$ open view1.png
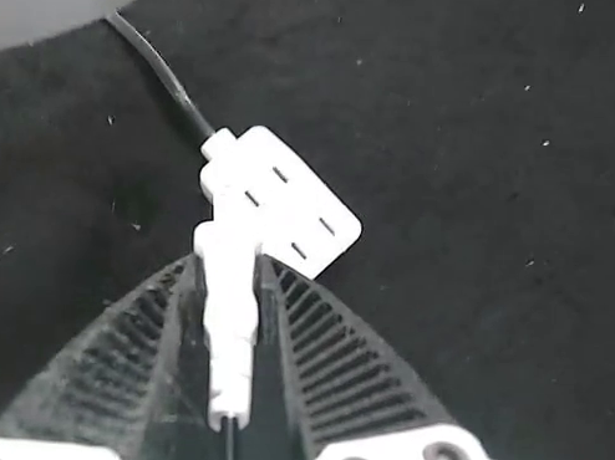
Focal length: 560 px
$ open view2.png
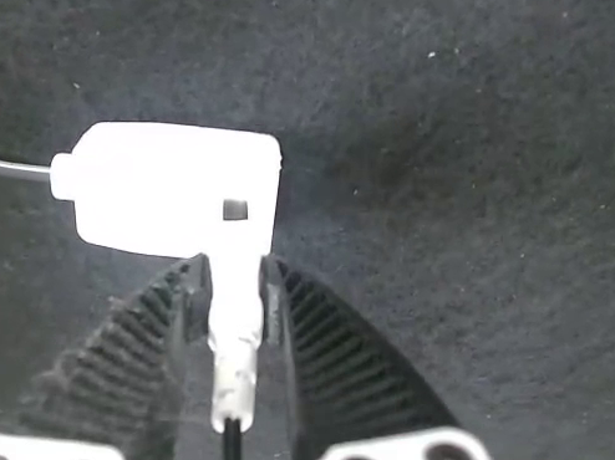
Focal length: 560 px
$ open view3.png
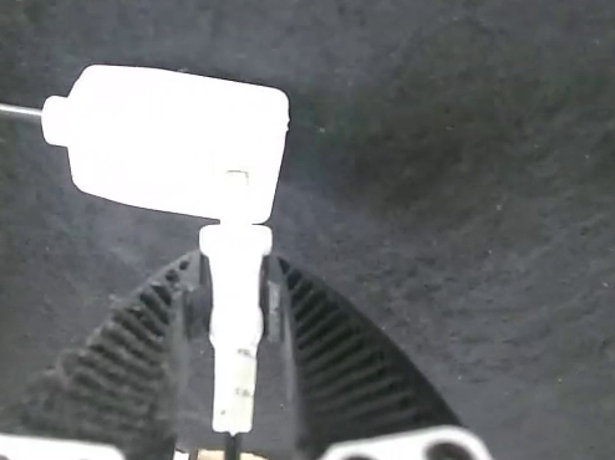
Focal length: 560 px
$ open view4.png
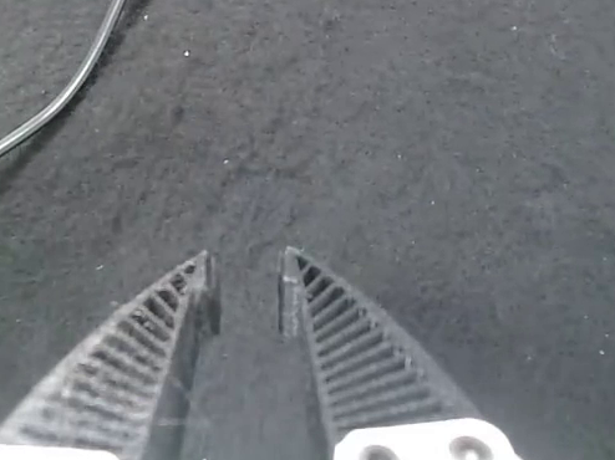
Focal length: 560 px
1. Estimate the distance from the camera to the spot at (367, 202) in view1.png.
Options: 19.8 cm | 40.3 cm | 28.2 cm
19.8 cm
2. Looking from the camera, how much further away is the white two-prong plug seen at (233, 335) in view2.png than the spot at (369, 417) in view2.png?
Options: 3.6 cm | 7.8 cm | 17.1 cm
3.6 cm
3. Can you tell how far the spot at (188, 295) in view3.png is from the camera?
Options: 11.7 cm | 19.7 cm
11.7 cm
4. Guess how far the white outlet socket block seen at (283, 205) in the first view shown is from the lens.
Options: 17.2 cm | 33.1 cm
17.2 cm
